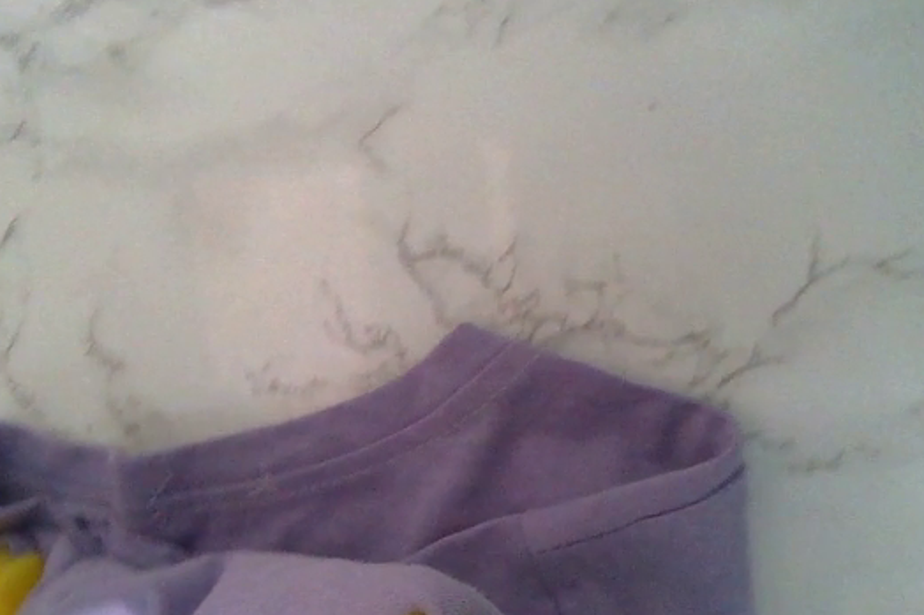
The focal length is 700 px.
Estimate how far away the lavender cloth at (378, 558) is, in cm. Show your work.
Actual size ≈ 18.0 cm
Endpoints: (37, 590), (745, 525)
Apparent size = √((745 − 37)² + (590 − 525)²) = 711 px
Depth = focal length × actual size ÷ apparent size = 700 × 18.0 ÷ 711 = 17.7 cm
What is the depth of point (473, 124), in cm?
16.5
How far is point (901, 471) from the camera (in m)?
0.14
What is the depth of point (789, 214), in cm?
14.6
